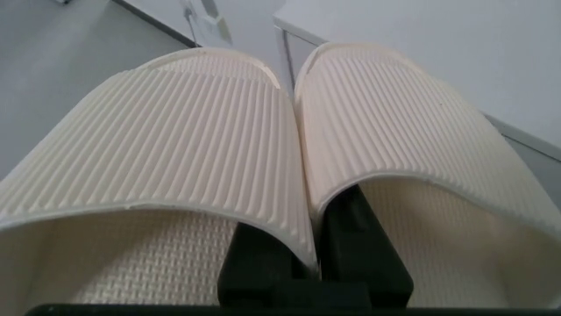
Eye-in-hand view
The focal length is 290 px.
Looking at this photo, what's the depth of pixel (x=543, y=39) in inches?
The z-distance from the camera to pixel (x=543, y=39) is 9.2 inches.
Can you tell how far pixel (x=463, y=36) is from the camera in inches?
The depth of pixel (x=463, y=36) is 9.7 inches.
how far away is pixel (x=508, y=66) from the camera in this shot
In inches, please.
From the viewpoint of this photo, pixel (x=508, y=66) is 8.9 inches away.
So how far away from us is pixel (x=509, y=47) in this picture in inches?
The distance between the lens and pixel (x=509, y=47) is 9.2 inches.
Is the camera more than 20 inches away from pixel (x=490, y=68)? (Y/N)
N
